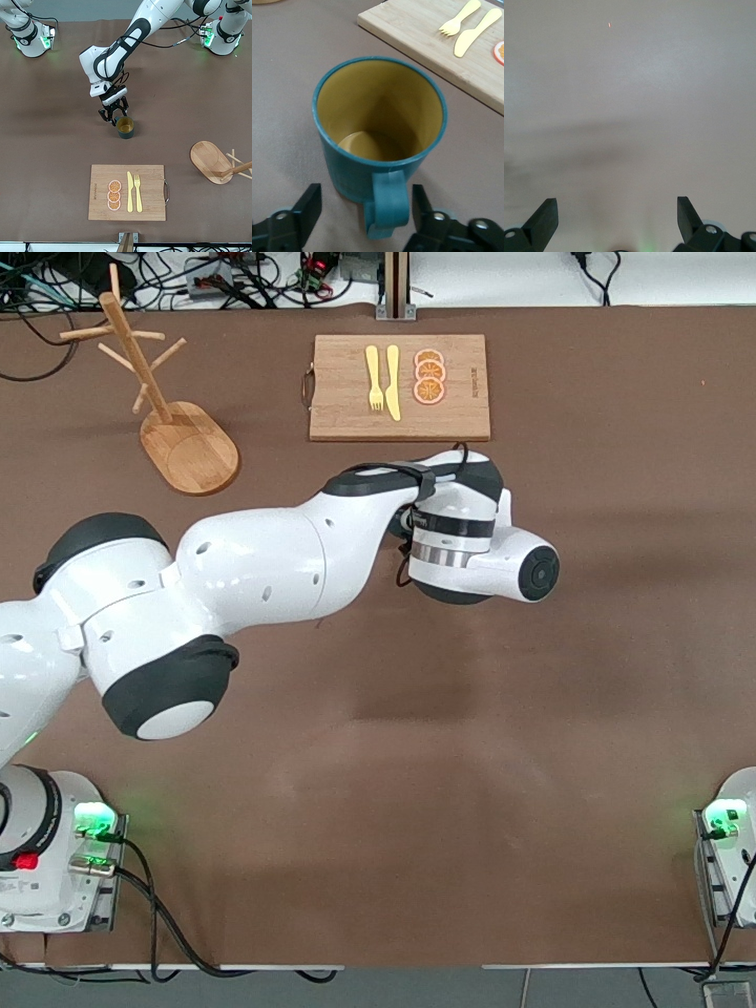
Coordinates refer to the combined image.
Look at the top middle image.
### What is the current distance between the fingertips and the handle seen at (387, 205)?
2.3 inches.

